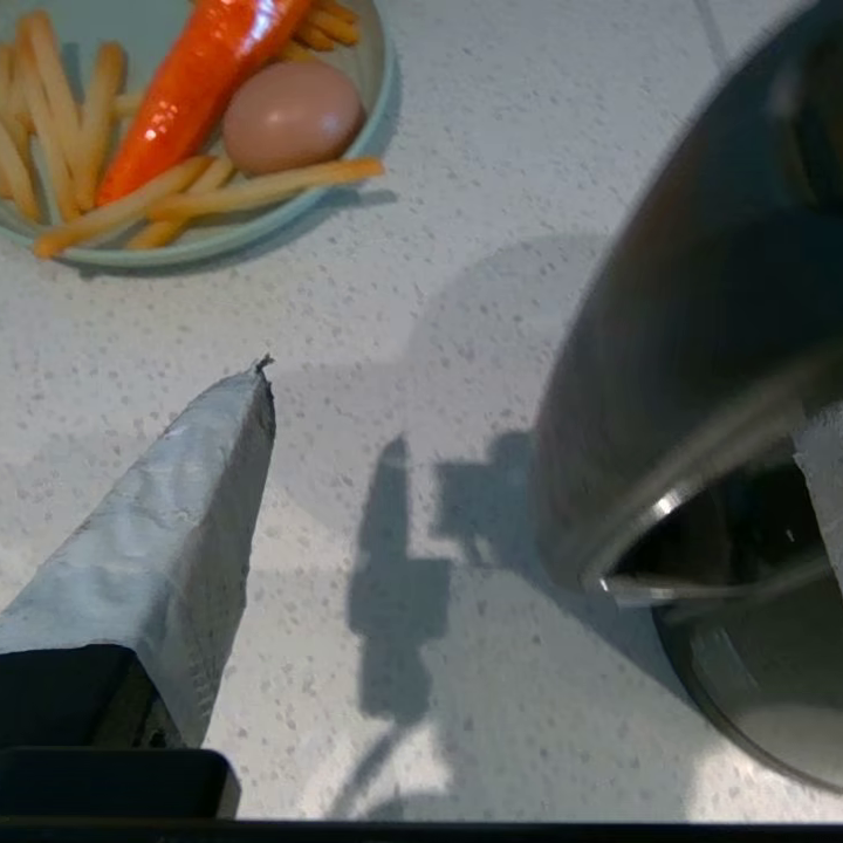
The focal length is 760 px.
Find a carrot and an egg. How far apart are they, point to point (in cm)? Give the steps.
Carrot: pixel (248, 36), depth ≈ 30.1 cm
Egg: pixel (295, 112), depth ≈ 30.0 cm
Gap across the image ≈ 3.6 cm
Depth gap = 30.1 - 30.0 = 0.1 cm
Straight-line distance = sqrt(gap across the image^2 + depth gap^2) = sqrt(3.6^2 + 0.1^2) = 3.6 cm
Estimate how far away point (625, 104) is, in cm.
36.4
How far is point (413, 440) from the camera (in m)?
0.288
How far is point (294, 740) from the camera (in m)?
0.248
